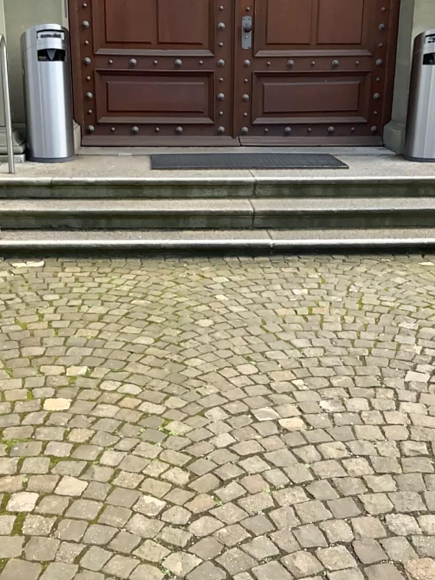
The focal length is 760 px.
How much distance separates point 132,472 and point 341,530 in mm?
691

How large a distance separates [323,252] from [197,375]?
1.81 m

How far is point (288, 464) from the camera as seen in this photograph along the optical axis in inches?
100

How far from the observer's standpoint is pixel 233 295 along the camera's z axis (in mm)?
4068

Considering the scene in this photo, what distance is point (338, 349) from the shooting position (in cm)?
341

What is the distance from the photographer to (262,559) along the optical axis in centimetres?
210

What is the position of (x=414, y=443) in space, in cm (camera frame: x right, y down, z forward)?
(68, 53, 266)

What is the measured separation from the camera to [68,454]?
2.58m

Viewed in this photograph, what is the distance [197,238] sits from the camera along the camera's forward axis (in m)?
4.78

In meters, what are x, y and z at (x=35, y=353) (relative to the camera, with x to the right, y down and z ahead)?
(-0.79, 0.28, 3.35)

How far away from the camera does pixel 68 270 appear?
449cm

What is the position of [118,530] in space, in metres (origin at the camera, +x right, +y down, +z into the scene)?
(-0.28, 0.68, 2.21)

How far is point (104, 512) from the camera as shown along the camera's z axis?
2.29m

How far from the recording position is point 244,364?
3.28 m
